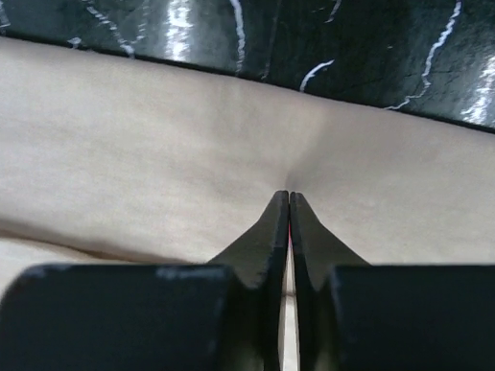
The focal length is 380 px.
**Tell me the gap between the fingertips and the tan cloth at [121, 157].**
Around 2.8 inches.

